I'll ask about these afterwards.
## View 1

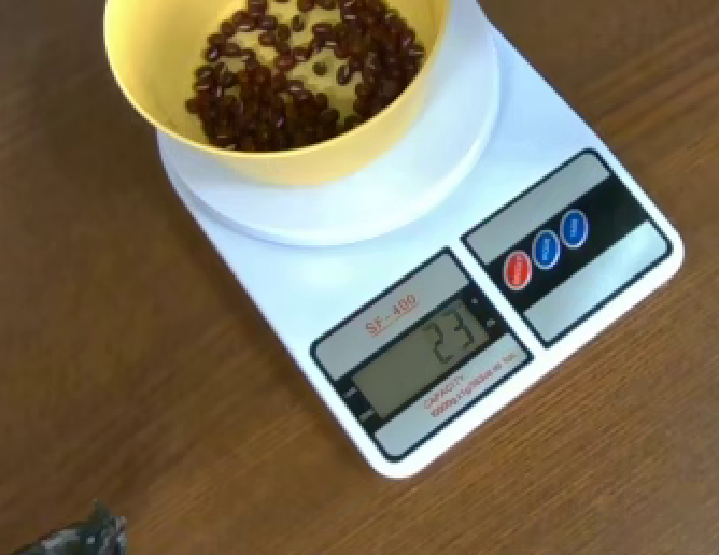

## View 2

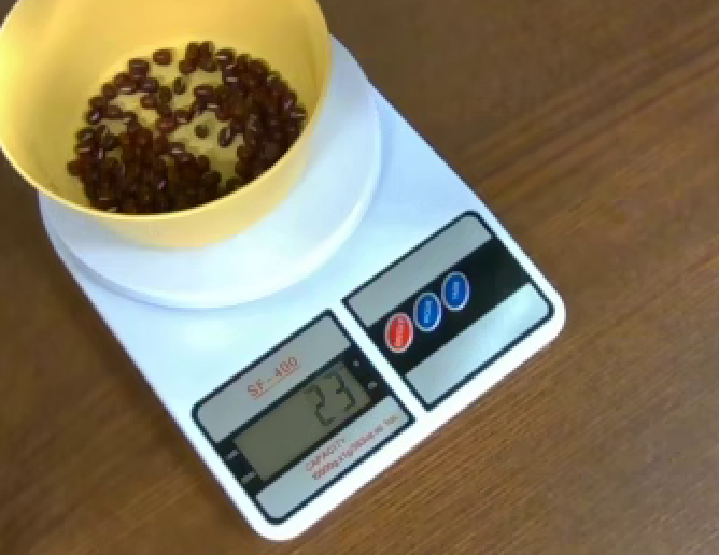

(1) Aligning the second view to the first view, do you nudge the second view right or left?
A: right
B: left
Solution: A
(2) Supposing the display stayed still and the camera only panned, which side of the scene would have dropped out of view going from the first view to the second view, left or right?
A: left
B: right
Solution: A
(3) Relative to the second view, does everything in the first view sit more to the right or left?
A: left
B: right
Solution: B
